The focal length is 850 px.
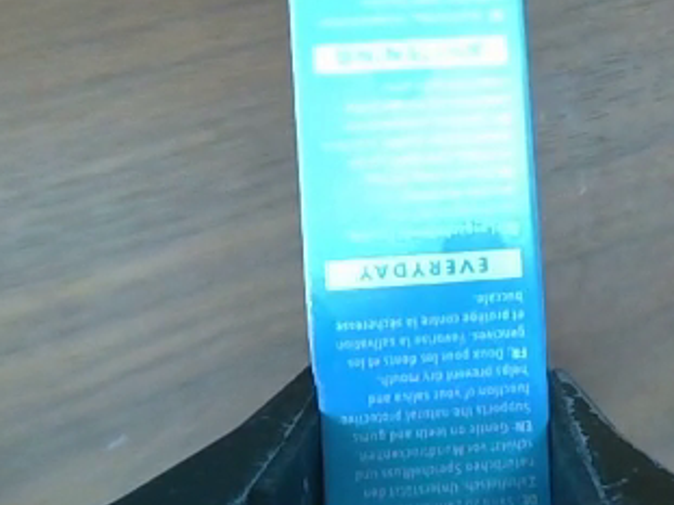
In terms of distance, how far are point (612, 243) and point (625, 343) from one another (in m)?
0.02

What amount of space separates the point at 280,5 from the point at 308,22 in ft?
0.24

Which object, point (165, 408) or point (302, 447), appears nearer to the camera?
point (302, 447)

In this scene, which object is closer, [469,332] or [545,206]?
[469,332]

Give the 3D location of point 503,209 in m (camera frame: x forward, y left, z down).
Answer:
(0.118, -0.024, -0.006)

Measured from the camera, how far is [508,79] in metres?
0.12

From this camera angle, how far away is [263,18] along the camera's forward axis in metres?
0.19

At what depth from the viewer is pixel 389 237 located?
0.12m

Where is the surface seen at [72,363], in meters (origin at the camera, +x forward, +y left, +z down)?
(0.197, 0.057, 0.024)

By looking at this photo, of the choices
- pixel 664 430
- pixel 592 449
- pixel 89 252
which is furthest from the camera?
pixel 89 252

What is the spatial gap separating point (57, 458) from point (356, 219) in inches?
4.36

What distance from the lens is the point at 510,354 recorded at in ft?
0.39

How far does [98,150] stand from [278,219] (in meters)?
0.04

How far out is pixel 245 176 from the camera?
0.632 feet

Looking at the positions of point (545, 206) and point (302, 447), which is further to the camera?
point (545, 206)

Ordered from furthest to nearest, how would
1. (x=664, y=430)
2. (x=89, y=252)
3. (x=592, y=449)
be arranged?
(x=89, y=252) → (x=664, y=430) → (x=592, y=449)

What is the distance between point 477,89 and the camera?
119mm

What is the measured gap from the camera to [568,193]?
0.18 m

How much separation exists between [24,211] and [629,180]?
0.438 feet

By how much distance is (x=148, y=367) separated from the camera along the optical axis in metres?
0.20

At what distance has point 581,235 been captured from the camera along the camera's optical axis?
0.18 meters

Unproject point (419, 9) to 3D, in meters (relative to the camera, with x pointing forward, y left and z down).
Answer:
(0.120, -0.012, -0.035)
